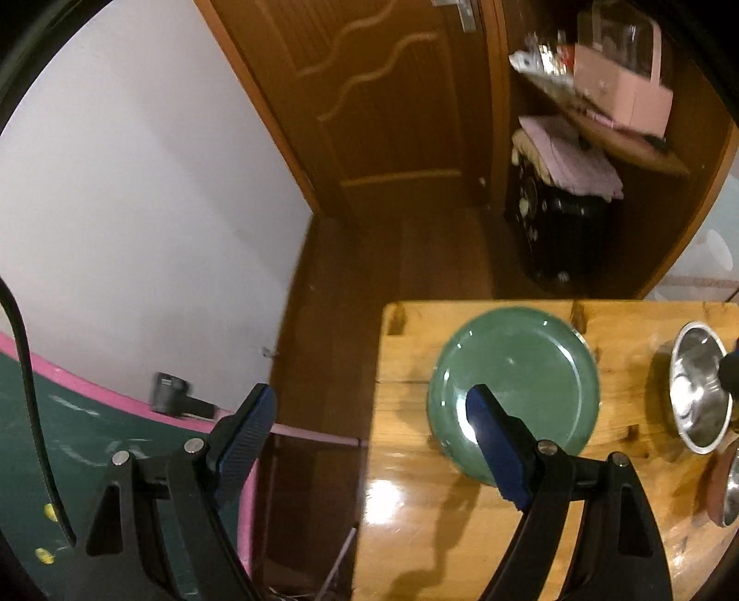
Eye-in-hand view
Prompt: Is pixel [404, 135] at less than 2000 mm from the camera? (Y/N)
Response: Y.

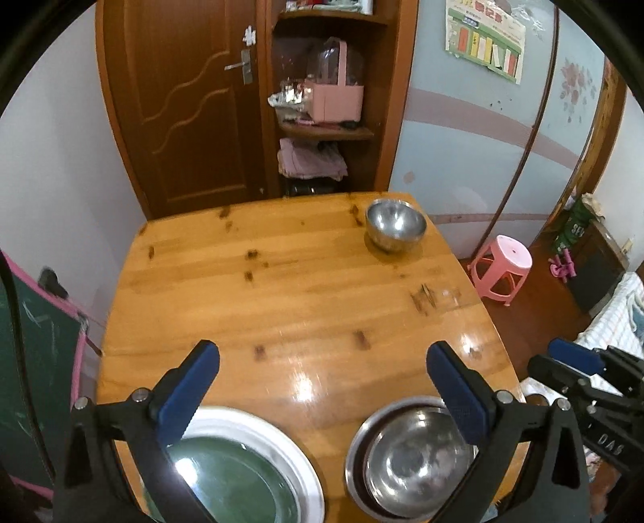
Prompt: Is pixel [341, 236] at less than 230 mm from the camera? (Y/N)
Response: N.

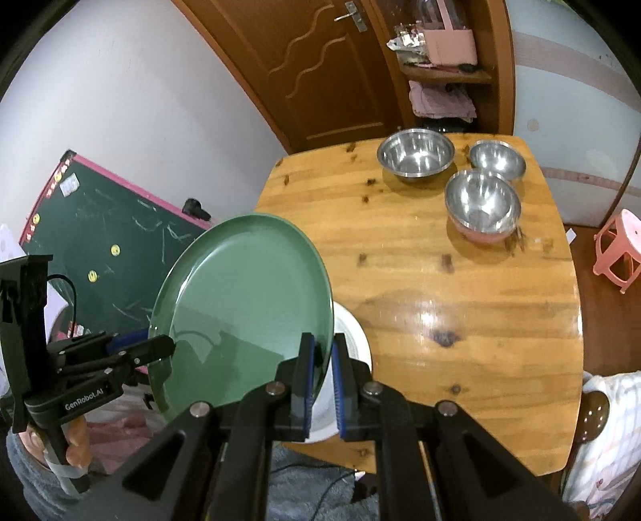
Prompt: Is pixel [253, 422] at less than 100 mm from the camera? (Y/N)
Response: Y.

